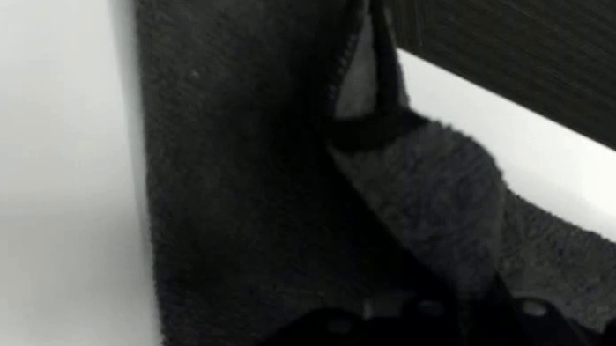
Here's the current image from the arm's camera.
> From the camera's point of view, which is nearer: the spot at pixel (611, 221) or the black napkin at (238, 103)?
The black napkin at (238, 103)
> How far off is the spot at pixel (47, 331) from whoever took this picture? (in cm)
18.0 cm
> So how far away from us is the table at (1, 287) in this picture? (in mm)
178 mm
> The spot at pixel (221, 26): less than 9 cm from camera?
No
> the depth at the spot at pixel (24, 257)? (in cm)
18.0 cm
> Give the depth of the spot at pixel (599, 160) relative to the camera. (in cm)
22.8 cm
